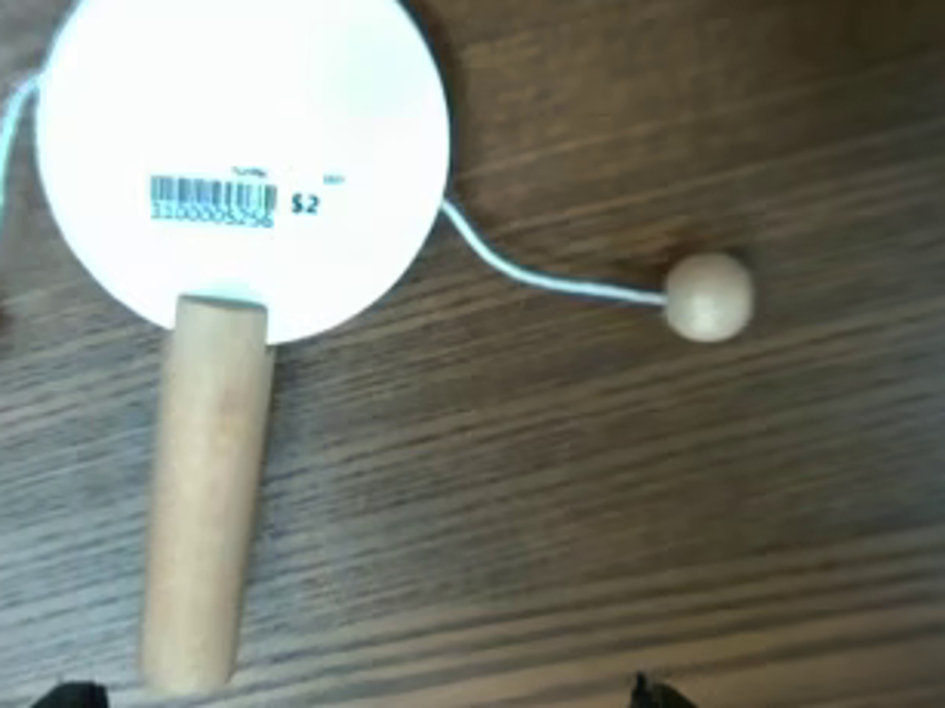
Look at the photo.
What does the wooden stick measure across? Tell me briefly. Somewhere near 1.4 cm.
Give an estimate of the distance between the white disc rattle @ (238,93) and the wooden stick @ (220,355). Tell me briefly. About 3.2 cm, straight-line.
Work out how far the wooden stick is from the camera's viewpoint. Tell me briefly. Close to 12.7 cm.
